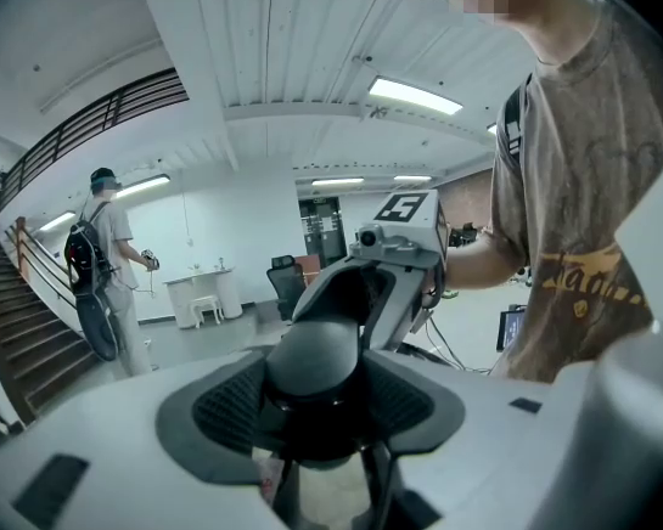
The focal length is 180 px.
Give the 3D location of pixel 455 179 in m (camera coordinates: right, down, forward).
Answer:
(3.867, -2.594, 4.828)

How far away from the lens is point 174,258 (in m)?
2.43

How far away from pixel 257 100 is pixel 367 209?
5007mm

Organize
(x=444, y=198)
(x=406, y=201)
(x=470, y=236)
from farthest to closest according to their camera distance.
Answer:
(x=444, y=198) > (x=470, y=236) > (x=406, y=201)

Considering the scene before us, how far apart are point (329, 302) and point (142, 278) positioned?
12.734 feet

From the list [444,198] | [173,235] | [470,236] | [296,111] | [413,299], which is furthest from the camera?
[444,198]

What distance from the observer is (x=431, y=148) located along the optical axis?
339.7cm

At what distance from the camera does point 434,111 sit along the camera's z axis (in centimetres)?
207.5

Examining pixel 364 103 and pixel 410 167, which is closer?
pixel 364 103

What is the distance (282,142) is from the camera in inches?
99.42

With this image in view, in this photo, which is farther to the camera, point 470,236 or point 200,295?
point 470,236

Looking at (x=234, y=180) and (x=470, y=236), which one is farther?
(x=470, y=236)

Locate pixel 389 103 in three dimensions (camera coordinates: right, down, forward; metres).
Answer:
(0.833, -2.131, 1.924)

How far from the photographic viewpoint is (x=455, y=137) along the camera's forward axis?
2602 mm

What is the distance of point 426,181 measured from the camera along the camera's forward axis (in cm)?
547.5

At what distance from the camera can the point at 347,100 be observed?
1802mm

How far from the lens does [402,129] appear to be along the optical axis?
2593 mm

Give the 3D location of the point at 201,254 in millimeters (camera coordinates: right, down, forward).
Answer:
(-2162, -170, 2595)

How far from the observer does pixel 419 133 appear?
2.72 meters

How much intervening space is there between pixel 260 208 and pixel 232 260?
1021mm

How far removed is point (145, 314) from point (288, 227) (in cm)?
315.0

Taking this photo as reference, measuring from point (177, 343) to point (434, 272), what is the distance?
270.2 cm

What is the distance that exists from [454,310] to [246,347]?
2.74m
